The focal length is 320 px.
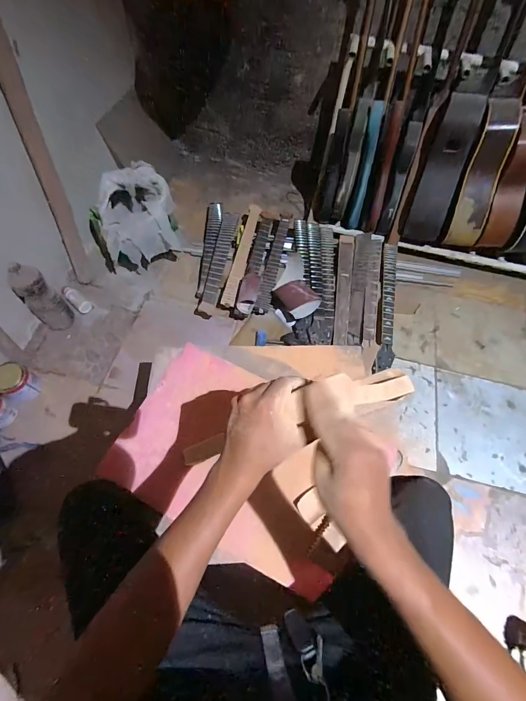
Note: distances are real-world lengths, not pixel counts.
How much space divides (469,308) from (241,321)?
3.302ft

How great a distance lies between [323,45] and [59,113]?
3.438 feet

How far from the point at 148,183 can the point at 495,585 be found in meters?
1.712

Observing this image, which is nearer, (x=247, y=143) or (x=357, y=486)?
(x=357, y=486)

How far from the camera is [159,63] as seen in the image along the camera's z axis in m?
1.365

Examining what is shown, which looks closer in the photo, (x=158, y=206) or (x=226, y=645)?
(x=226, y=645)

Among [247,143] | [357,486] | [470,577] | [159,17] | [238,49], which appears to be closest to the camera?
[357,486]

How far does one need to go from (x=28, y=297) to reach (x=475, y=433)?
1592 mm

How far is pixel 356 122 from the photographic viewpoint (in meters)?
1.154

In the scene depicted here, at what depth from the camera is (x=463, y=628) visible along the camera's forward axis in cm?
29.4

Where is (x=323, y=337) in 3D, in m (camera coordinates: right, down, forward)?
(0.227, -0.050, 1.205)

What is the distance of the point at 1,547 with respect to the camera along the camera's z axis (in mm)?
916

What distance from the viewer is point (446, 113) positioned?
1.117 meters

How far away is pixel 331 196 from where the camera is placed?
4.411ft

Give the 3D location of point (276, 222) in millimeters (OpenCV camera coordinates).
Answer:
(60, -574, 1448)

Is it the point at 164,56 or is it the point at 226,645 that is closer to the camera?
the point at 226,645

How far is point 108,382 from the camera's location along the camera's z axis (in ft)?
3.794

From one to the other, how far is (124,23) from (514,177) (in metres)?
1.573

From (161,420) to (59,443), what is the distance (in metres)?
0.584

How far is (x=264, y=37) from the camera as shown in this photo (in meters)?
1.358

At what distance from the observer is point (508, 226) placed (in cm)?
128.3

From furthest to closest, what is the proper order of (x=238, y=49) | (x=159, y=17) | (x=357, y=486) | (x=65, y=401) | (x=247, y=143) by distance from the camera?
(x=247, y=143)
(x=238, y=49)
(x=159, y=17)
(x=65, y=401)
(x=357, y=486)

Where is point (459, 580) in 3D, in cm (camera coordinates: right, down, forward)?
(56.6, 66.4, 93.1)
